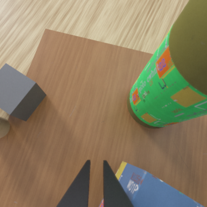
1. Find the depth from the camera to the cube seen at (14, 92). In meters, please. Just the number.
0.146
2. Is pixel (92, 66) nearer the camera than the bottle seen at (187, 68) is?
No
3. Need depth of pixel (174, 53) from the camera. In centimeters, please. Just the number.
8.3
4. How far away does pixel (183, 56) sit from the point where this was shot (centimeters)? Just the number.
7.7
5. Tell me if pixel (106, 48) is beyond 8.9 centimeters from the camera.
Yes
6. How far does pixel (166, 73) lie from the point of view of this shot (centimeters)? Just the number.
9.4
